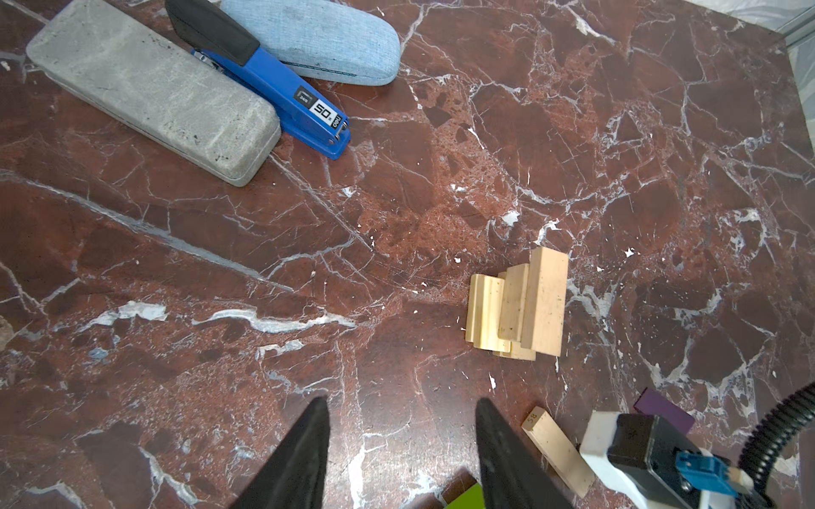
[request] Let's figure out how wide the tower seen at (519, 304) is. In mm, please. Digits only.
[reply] 80
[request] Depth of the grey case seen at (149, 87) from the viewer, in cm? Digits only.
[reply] 22
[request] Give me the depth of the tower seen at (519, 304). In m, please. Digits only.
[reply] 0.23
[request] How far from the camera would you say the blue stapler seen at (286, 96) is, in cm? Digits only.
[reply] 23
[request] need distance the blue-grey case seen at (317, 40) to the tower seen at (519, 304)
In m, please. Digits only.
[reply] 0.27
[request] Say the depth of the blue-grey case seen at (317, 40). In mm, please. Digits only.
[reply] 253
